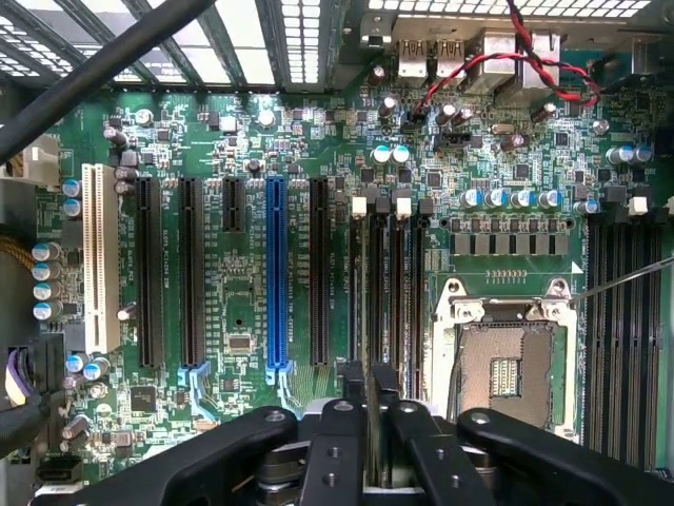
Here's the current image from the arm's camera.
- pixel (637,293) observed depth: 8.5 inches
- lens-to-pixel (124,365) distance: 8.0 inches
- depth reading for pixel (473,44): 7.5 inches
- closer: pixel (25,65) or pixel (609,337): pixel (25,65)
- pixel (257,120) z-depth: 8.0 inches
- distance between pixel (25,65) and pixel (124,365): 5.5 inches
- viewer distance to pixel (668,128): 8.5 inches
